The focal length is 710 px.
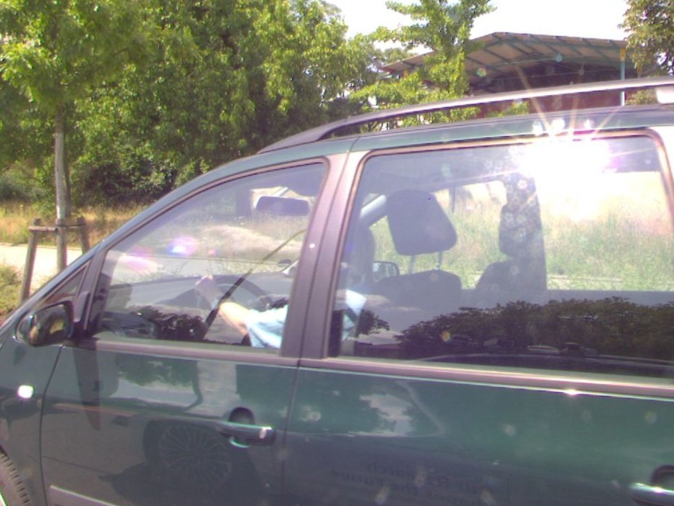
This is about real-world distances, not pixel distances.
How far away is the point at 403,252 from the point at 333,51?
56.7 feet

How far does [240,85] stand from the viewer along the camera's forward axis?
19.1 meters

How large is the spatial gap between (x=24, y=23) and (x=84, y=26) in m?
0.82

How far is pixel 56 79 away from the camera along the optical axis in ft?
26.2

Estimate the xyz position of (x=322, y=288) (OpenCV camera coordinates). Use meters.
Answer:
(-0.07, 0.17, 3.66)

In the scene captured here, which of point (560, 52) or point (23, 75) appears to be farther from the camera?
point (560, 52)

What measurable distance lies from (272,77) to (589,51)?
98.3 ft

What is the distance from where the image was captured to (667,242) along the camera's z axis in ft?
4.73

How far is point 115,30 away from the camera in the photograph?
7803mm

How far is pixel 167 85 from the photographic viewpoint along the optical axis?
19.7 metres

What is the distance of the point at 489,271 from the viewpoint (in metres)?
2.27

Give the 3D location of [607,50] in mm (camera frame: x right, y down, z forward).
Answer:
(15633, -11232, 39072)

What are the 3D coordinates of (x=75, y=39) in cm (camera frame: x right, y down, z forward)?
(-283, -224, 779)

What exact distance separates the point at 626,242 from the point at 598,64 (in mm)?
47863

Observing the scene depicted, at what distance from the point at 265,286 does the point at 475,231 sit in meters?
1.88

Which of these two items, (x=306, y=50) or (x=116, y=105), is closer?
(x=306, y=50)

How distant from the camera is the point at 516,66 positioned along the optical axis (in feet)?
164

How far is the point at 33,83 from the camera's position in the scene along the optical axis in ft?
24.5

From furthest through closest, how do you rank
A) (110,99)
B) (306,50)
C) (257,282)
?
(110,99) > (306,50) > (257,282)

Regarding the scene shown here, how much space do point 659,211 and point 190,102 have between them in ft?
62.2

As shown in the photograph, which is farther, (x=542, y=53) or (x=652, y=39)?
(x=542, y=53)

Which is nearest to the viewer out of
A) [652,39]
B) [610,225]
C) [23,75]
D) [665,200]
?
[665,200]

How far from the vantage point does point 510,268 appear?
3.02m
